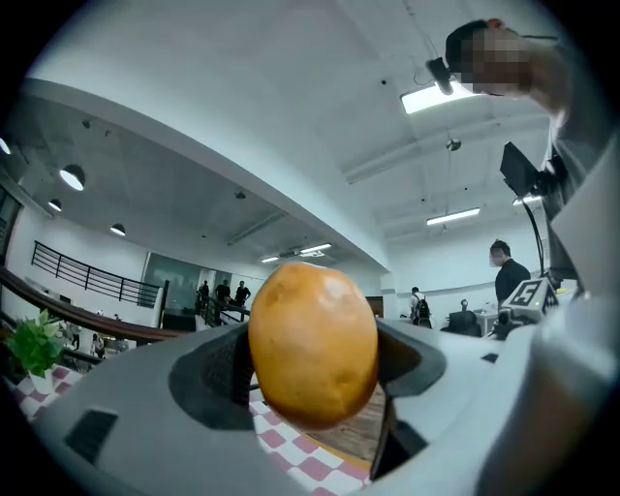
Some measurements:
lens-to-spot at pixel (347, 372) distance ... 0.07 m
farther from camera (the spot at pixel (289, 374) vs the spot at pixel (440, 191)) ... the spot at pixel (440, 191)
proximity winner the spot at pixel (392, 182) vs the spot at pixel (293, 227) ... the spot at pixel (392, 182)
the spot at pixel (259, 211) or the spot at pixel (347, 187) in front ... the spot at pixel (347, 187)
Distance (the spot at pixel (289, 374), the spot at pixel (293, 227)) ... 4.44 m
